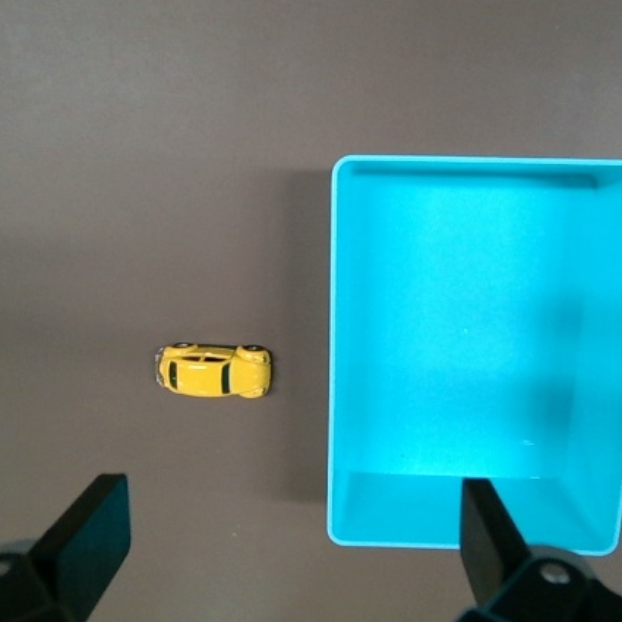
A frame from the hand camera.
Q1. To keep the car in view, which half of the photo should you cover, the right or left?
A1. right

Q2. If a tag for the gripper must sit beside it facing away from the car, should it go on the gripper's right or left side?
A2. right

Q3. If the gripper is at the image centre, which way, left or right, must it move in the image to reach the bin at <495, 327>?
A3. right

